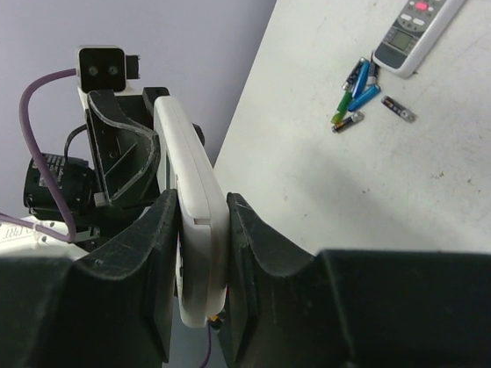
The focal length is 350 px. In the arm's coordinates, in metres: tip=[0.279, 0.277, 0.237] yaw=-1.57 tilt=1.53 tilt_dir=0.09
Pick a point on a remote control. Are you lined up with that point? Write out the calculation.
Remote control: at (185, 157)
Where the gripper would land if lowered straight down: right of the image
Error right in the image ≈ 0.005 m, ignoring height (the point only appears left of the landing spot because of the viewpoint)
Error up in the image ≈ 0.016 m
Image right, in the arm's axes = (cos(yaw), sin(yaw)) = (cos(-1.57), sin(-1.57)) = (0.001, -1.000)
Image up, in the arm's axes = (-sin(yaw), cos(yaw)) = (1.000, 0.001)
Move = error right × image right + error up × image up = 0.005 × (0.001, -1.000) + 0.016 × (1.000, 0.001) = (0.016, -0.005) m
Target = tip + move = (0.279, 0.277) + (0.016, -0.005) = (0.295, 0.272) m
Length of the move = √(0.016² + (-0.005)²) = 0.017 m
Lined up (within 0.02 m)? 0.017 < 0.02, so yes
